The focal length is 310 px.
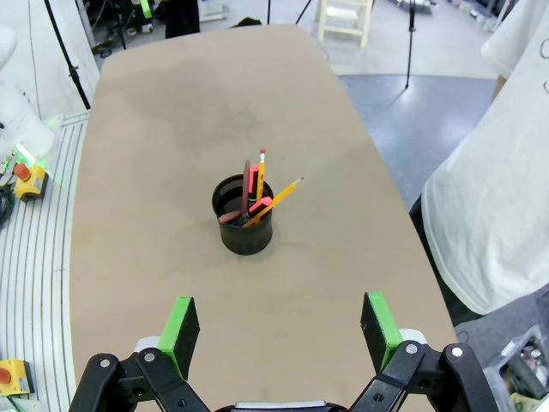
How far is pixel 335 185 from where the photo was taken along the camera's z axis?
0.545 m

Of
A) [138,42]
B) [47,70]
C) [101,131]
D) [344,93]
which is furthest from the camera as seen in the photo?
[138,42]

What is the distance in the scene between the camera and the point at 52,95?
1.519 m

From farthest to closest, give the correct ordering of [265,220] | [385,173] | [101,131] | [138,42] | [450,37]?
[450,37] > [138,42] > [101,131] > [385,173] > [265,220]

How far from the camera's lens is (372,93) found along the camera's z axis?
211.1 cm

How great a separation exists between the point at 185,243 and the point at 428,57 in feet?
9.692

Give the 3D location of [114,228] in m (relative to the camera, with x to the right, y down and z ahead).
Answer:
(-0.275, 0.025, 0.492)

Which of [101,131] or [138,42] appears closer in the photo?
[101,131]

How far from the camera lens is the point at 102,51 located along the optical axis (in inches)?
87.69

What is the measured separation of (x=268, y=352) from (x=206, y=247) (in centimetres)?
18.7

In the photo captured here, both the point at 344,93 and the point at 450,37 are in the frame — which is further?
the point at 450,37

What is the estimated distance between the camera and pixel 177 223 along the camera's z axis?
0.500 metres

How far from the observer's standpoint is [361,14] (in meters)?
2.490

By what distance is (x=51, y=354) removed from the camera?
489 mm

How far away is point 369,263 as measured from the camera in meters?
0.475

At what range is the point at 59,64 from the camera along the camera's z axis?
4.687 feet

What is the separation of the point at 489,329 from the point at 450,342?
1270mm

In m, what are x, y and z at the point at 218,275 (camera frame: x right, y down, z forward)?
(-0.084, 0.093, 0.461)

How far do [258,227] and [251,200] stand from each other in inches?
1.62

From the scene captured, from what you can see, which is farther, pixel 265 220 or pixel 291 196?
pixel 291 196

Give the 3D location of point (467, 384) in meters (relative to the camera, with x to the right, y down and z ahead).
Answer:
(0.058, 0.050, 0.070)

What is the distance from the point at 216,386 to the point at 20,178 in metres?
0.698

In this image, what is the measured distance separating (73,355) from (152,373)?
0.440 meters
